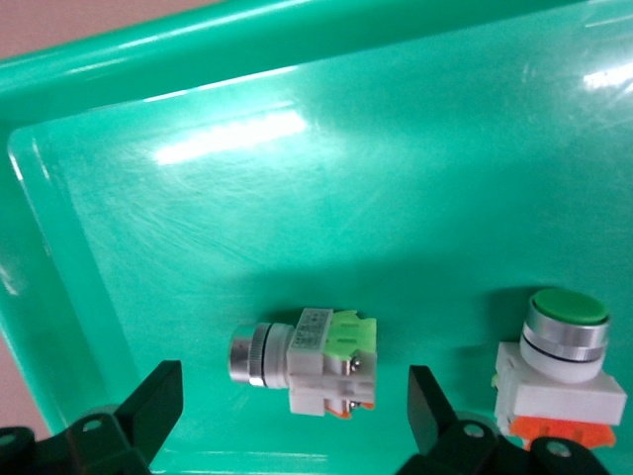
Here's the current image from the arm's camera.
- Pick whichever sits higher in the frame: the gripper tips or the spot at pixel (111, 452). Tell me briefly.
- The gripper tips are higher in the frame.
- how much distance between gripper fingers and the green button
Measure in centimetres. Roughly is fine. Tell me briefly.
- roughly 11 centimeters
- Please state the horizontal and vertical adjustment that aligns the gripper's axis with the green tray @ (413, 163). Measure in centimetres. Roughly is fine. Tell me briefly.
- Go 5 centimeters to the right and 9 centimeters up.
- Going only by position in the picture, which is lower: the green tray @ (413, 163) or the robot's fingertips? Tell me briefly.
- The robot's fingertips are lower in the picture.
